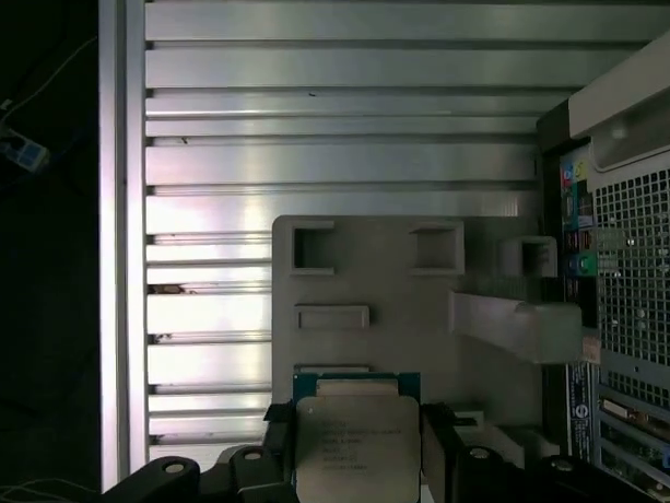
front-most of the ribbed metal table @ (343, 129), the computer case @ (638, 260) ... the computer case
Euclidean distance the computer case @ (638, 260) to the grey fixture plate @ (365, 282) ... 18 centimeters
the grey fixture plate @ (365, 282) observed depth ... 34 centimeters
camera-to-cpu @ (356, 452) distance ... 14 centimeters
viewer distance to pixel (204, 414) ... 34 centimeters
